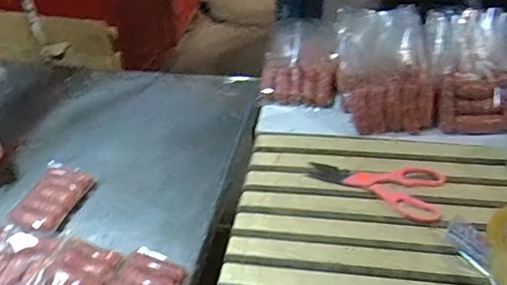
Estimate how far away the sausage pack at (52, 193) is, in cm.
79.8
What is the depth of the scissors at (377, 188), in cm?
72.2
